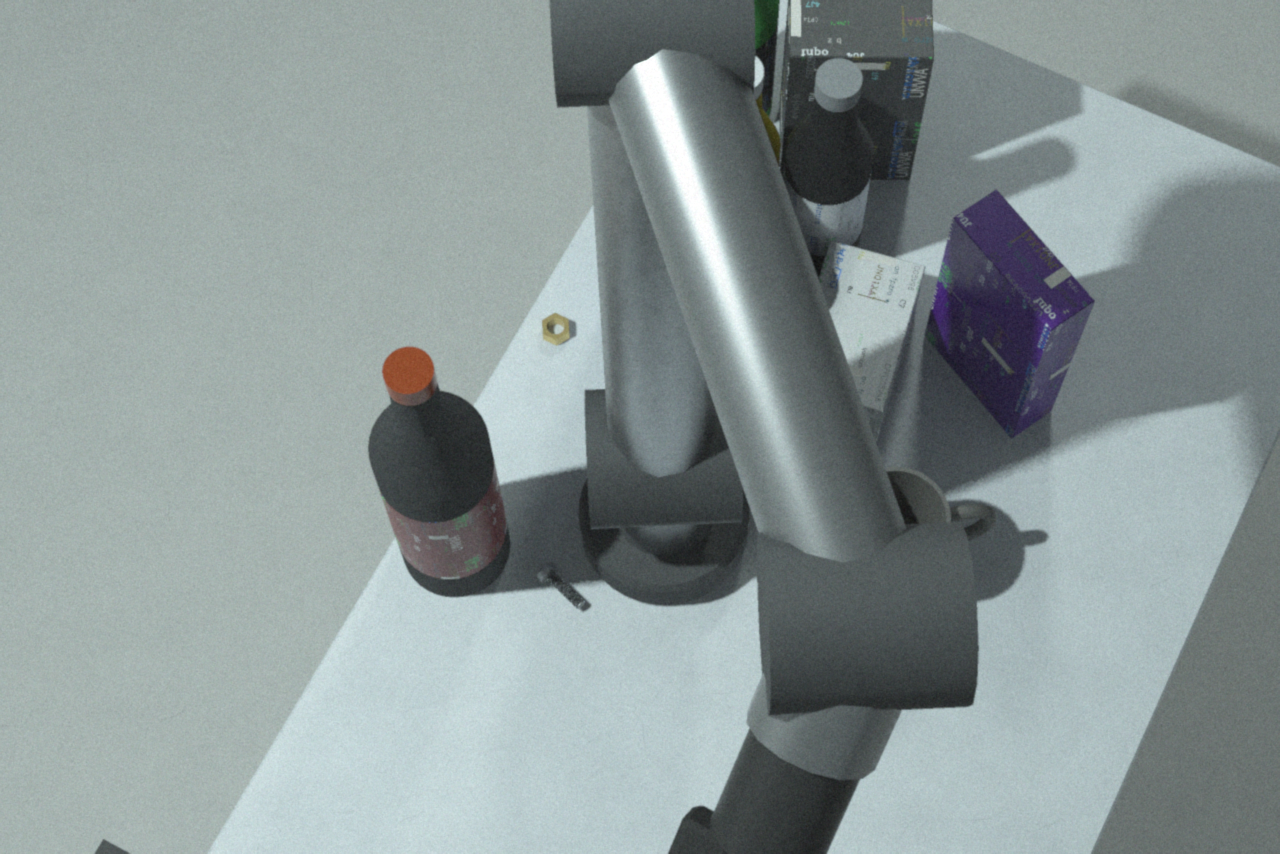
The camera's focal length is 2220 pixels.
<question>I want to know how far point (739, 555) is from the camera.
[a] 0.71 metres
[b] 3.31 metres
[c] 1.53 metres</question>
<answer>c</answer>
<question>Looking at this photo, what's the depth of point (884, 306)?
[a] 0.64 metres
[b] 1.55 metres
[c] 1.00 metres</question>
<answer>b</answer>
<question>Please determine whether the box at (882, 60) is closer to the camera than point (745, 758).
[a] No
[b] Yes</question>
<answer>a</answer>
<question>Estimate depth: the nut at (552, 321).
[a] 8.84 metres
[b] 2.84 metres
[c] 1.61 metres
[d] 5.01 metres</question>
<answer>c</answer>
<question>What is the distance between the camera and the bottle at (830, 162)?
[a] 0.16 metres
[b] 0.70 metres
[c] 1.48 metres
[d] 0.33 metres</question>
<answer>c</answer>
